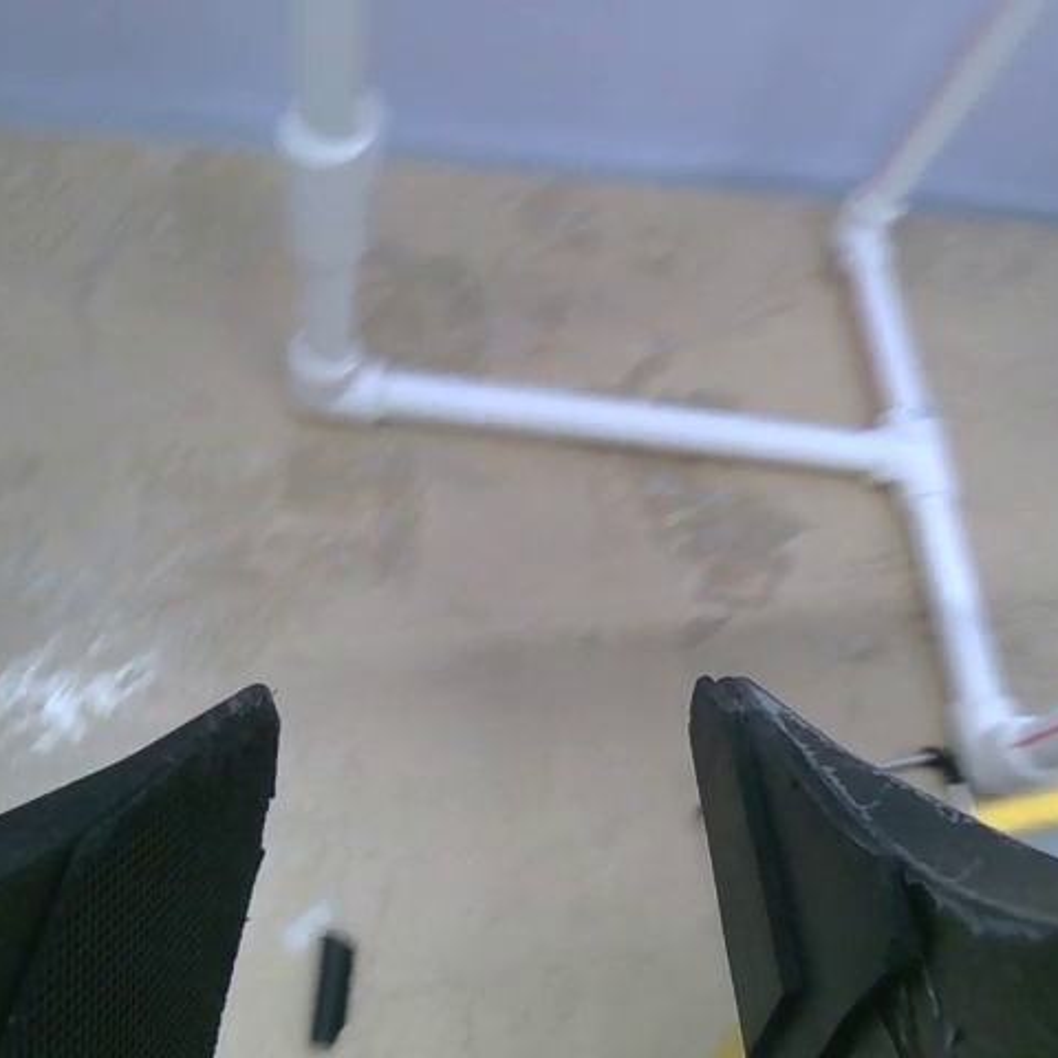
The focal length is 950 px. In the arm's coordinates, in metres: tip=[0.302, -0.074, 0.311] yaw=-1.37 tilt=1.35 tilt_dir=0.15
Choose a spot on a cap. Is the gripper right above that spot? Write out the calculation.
Cap: at (329, 986)
Where the gripper would land: (361, 923)
Offset right in the picture: about -0.011 m
Offset up in the picture: about -0.025 m
Picture right, in the arm's axes = (cos(yaw), sin(yaw)) = (cos(-1.37), sin(-1.37)) = (0.199, -0.980)
Picture up, in the arm's axes = (-sin(yaw), cos(yaw)) = (0.980, 0.199)
Move = offset right * picture right + offset up * picture up = -0.011 * (0.199, -0.980) + (-0.025) * (0.980, 0.199) = (-0.027, 0.006) m
New position = tip + move = (0.302, -0.074) + (-0.027, 0.006) = (0.275, -0.068) m
Distance to move = sqrt((-0.027)^2 + 0.006^2) = 0.028 m
Lined up (within 0.02 m)? 0.028 >= 0.02, so no
